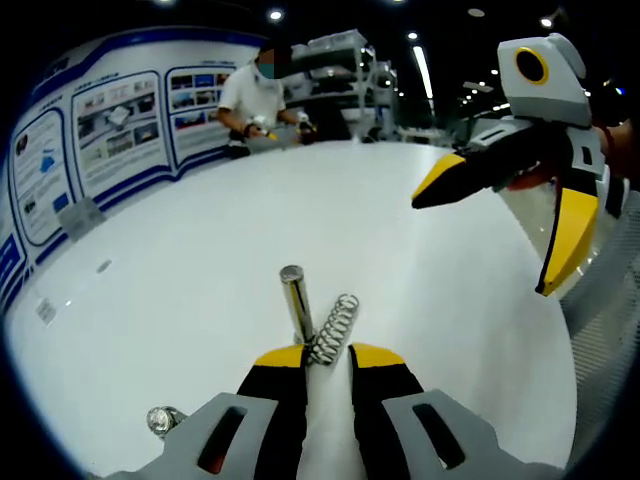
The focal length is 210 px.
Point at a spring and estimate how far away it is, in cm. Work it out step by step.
Position in the image: (327, 344)
Opposite edges: (324, 324), (347, 336)
Span in the image = √((347 - 324)² + (336 - 324)²) = 26 px
True span ≈ 1.6 cm
Depth = focal length · true span / span in the image = 210 · 1.6 / 26 = 12.9 cm
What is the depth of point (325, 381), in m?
0.104
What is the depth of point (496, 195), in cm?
35.8
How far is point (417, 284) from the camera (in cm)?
16.6
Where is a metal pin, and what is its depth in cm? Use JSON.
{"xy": [292, 275], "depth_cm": 10.0}
